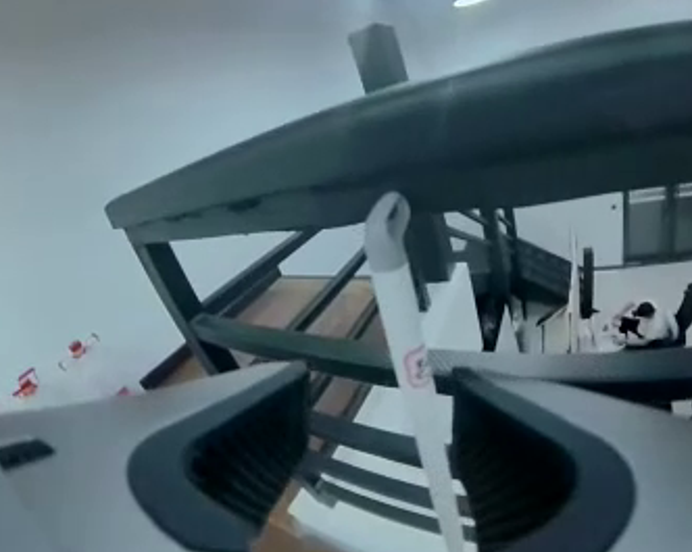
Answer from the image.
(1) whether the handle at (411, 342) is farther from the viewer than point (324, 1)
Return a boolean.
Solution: False
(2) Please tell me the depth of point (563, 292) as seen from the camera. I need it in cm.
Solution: ~406.8 cm.
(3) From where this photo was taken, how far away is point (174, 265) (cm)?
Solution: ~49.4 cm.
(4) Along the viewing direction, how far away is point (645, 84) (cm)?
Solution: ~8.0 cm.
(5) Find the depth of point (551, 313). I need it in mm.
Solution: ~3276 mm.
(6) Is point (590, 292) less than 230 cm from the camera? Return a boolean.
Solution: False
